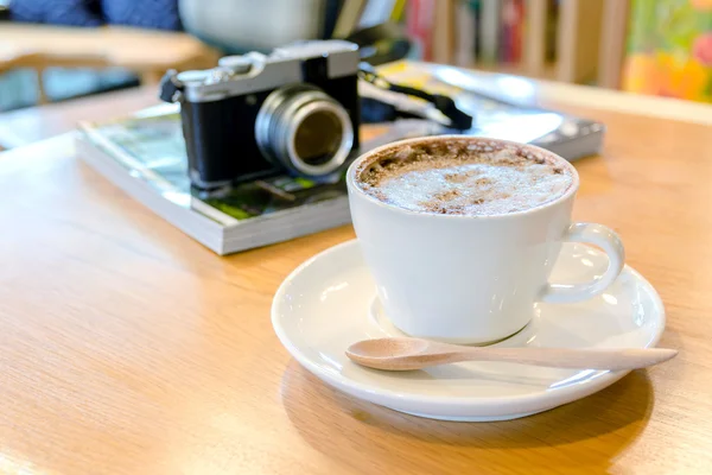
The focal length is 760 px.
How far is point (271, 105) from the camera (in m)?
0.696
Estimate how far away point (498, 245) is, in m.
0.419
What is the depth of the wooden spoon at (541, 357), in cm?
39.0
